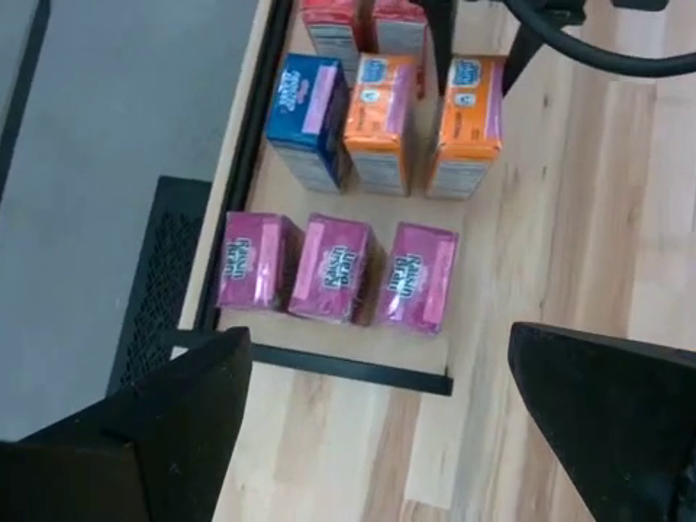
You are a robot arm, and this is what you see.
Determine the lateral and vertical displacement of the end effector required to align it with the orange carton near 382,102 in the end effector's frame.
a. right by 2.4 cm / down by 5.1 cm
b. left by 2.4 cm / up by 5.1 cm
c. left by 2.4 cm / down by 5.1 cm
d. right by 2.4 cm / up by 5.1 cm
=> d
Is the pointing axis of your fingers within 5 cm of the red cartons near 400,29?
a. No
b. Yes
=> a
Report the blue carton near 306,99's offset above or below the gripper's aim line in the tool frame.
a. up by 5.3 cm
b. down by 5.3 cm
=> a
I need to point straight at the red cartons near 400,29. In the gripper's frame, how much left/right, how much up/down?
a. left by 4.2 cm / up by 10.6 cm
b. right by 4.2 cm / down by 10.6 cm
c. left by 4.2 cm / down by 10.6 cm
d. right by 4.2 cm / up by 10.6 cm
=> d
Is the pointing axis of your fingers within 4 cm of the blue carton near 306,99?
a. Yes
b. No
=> b
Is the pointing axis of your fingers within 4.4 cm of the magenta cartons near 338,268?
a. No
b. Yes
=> a
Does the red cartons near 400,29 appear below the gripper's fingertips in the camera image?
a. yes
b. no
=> b
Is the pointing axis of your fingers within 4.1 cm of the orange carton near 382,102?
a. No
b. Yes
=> a
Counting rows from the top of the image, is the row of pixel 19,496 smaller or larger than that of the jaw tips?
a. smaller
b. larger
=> b
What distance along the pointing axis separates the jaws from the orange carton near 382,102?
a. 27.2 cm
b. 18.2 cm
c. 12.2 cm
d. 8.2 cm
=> a
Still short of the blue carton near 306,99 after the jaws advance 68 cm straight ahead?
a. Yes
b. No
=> b
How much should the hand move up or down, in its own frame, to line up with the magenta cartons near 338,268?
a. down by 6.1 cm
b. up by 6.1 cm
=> a
